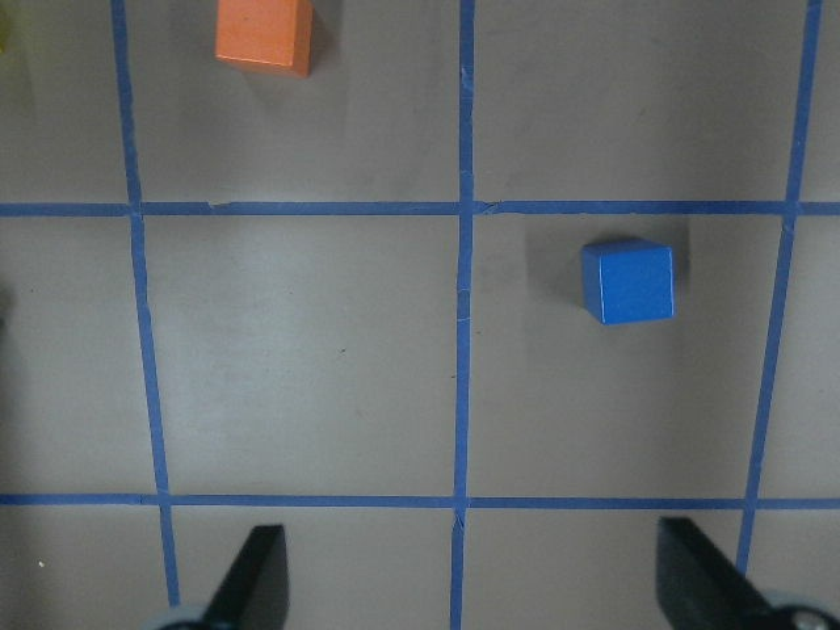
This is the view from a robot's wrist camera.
<question>Please tell me the depth of the blue block @ (628,274) as seen from the camera. A rough figure will do.</question>
<answer>0.41 meters</answer>
<question>Teleop here, how wide is the blue block @ (628,274) so I can set the jaws? A rough figure will do.</question>
<answer>0.06 meters</answer>
